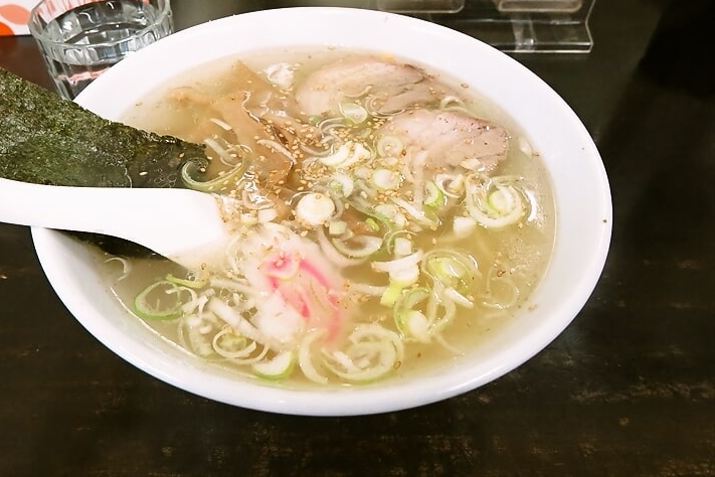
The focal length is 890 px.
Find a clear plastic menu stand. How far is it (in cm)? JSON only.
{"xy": [508, 17], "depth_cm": 46.6}
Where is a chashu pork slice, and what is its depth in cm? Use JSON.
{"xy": [368, 85], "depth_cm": 38.3}
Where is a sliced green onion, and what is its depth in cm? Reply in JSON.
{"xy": [494, 201], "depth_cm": 34.3}
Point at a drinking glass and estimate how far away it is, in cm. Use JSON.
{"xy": [97, 27], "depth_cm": 43.1}
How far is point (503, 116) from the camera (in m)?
0.369
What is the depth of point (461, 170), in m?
0.353
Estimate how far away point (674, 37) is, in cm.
43.9
